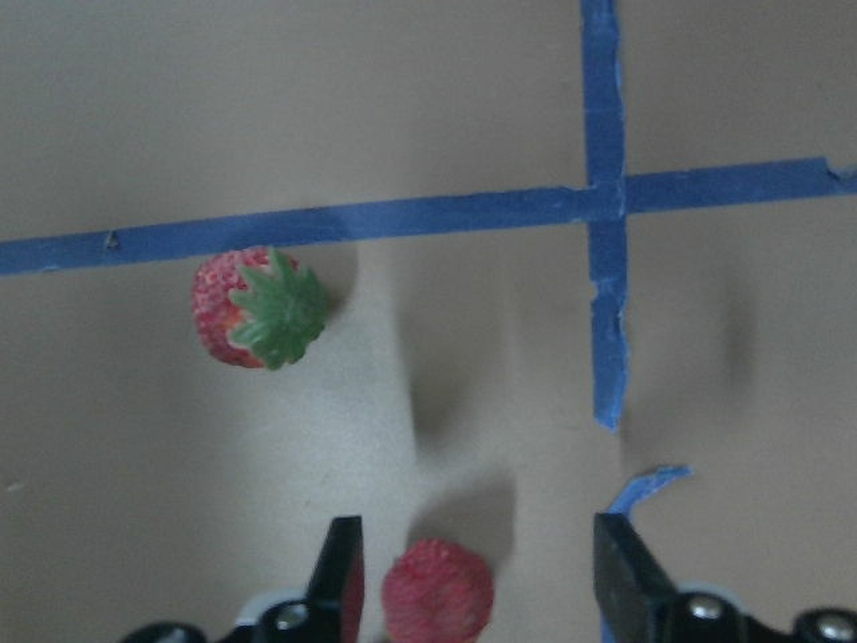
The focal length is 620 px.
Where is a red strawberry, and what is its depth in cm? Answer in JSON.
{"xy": [437, 590], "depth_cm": 17.2}
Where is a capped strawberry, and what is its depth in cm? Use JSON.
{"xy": [259, 310], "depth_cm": 14.5}
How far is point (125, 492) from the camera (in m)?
0.193
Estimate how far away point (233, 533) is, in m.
0.192
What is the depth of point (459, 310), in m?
0.171
